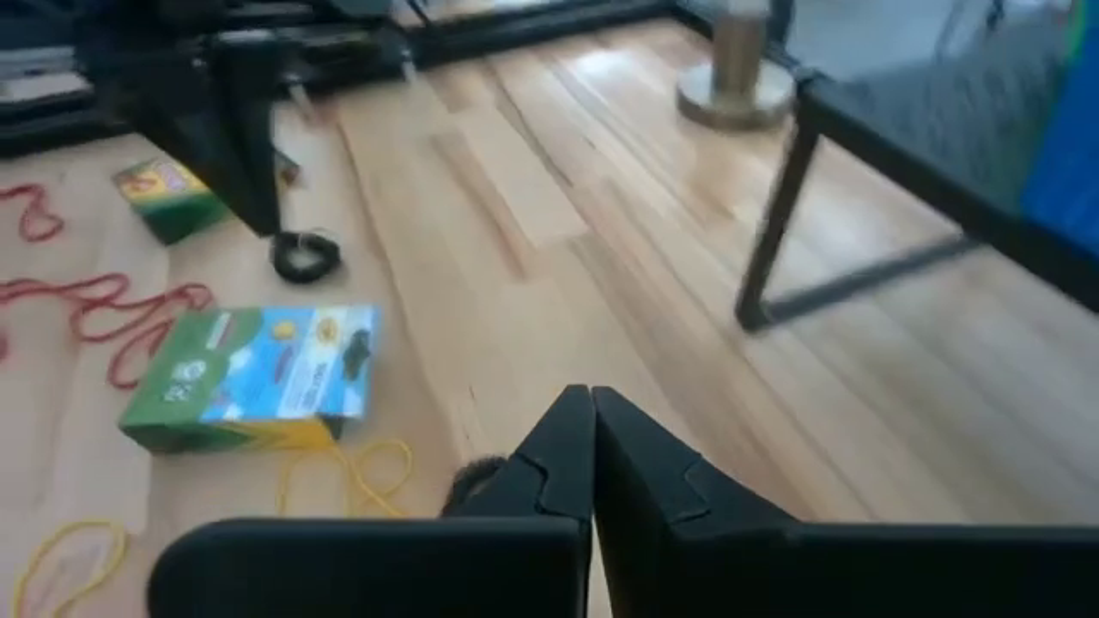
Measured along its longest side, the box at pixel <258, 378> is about 0.112 meters.
